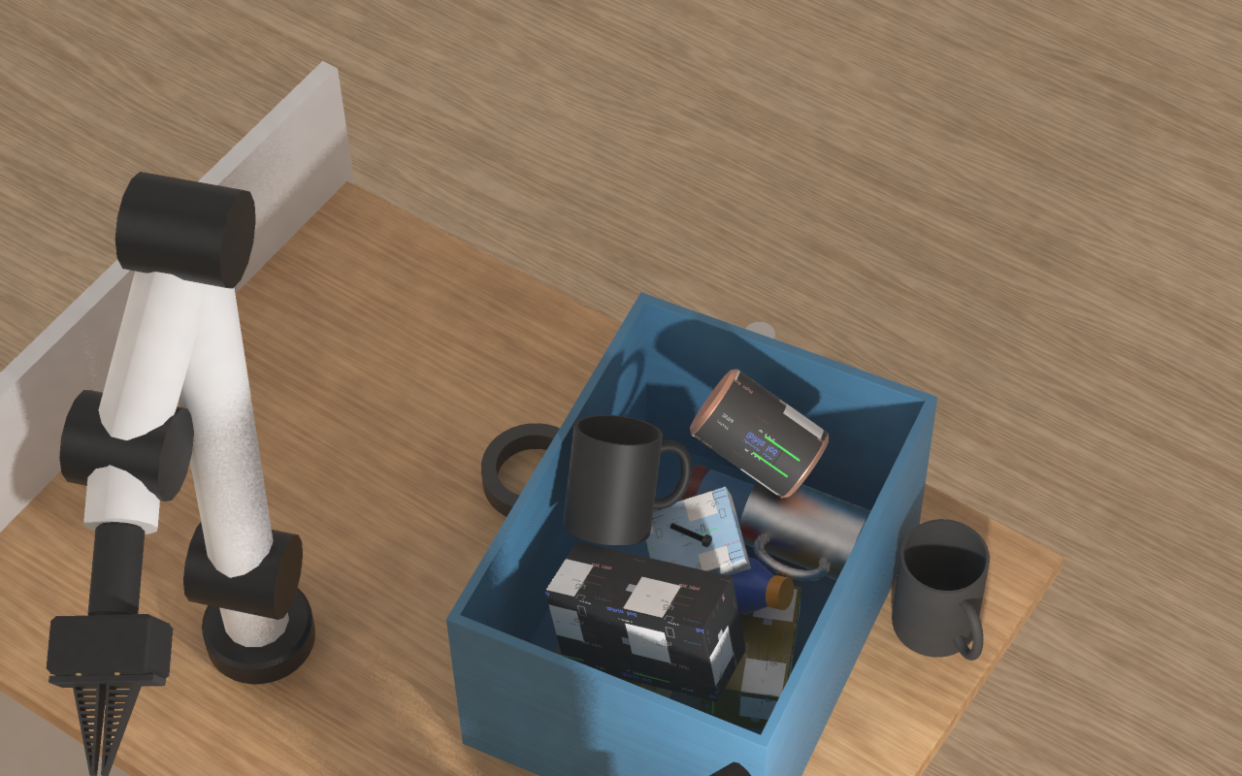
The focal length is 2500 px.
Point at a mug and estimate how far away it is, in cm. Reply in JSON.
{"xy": [943, 568], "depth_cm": 240.2}
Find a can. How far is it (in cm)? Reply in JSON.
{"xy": [759, 434], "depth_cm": 226.8}
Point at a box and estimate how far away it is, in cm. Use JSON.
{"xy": [647, 620], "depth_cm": 218.7}
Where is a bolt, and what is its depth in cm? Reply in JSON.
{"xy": [693, 534], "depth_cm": 227.9}
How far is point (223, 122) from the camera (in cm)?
405.3
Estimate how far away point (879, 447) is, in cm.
237.8
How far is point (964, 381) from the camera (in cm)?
371.4
